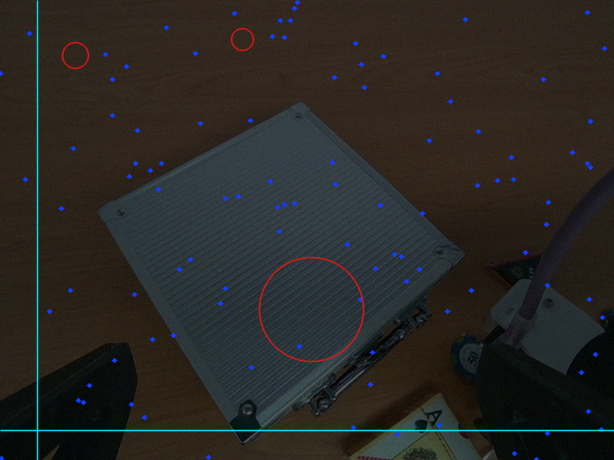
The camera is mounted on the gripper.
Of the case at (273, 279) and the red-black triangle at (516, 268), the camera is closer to the case.
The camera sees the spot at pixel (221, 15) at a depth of 19 inches.
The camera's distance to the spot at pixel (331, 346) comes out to 10 inches.
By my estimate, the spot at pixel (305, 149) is 13 inches from the camera.
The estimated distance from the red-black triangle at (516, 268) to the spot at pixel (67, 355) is 17 inches.
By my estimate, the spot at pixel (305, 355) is 10 inches from the camera.
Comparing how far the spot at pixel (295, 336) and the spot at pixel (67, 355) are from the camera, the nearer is the spot at pixel (295, 336).
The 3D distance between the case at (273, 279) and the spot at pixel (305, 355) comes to 2 inches.
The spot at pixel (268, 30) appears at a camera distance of 19 inches.
